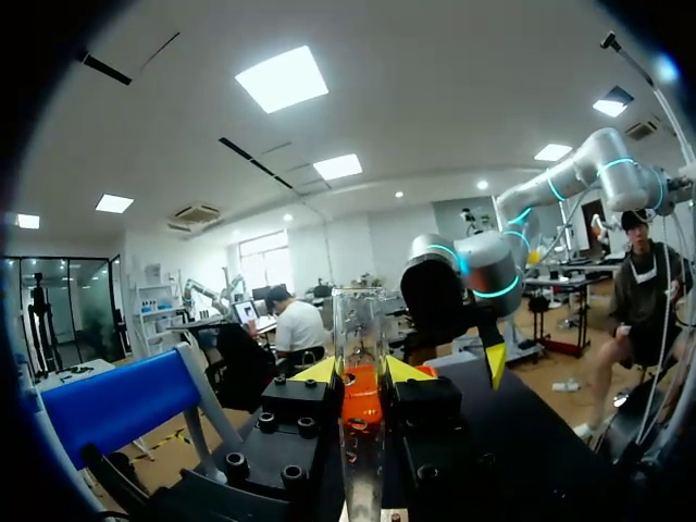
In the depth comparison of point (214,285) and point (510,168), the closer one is point (510,168).
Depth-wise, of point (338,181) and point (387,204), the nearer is point (338,181).
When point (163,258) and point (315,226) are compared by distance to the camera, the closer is point (163,258).
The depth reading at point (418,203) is 509 centimetres.
